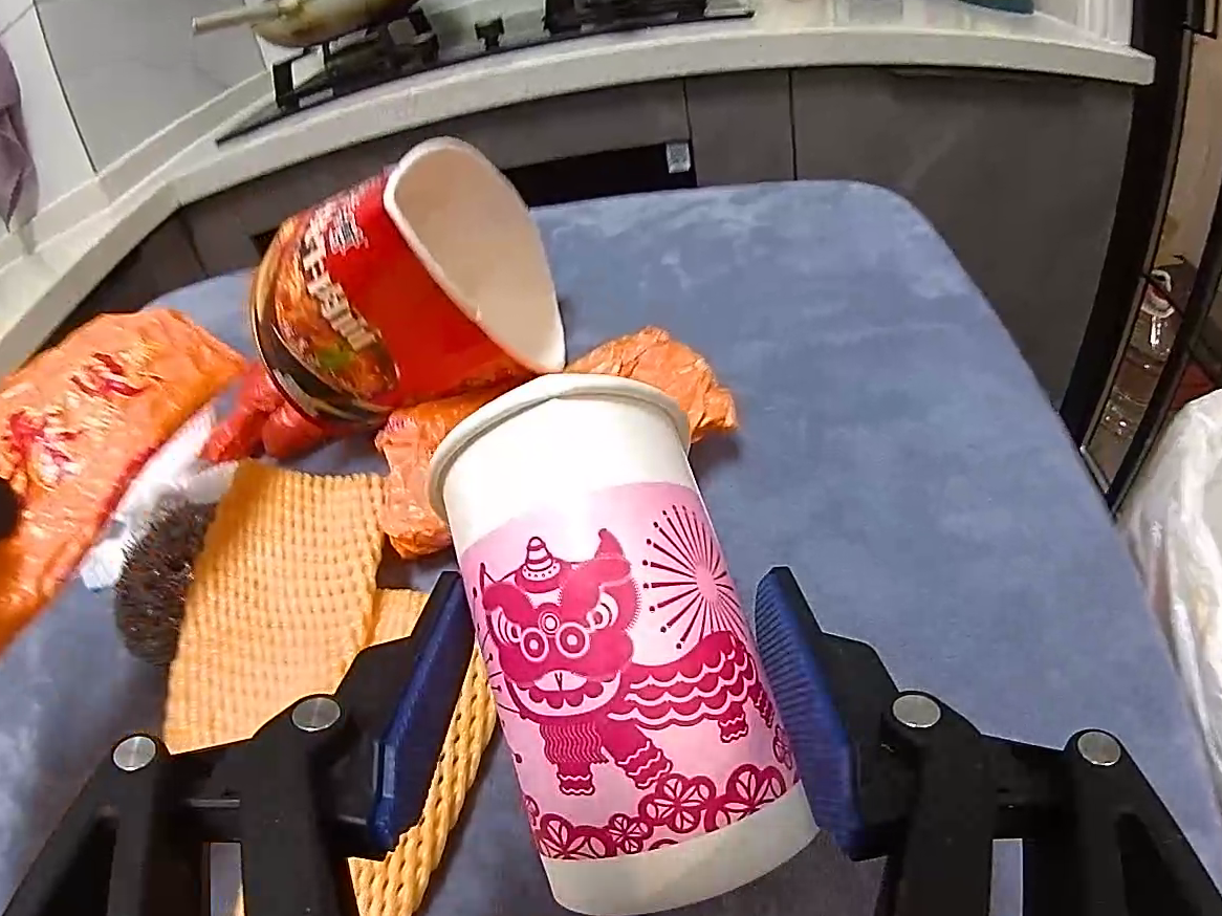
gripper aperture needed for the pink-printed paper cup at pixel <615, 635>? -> 4.2 centimeters
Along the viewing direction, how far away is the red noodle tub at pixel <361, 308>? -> 21.4 centimeters
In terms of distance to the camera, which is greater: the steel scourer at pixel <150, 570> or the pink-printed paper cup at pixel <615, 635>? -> the steel scourer
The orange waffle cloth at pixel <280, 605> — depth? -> 19.0 centimeters
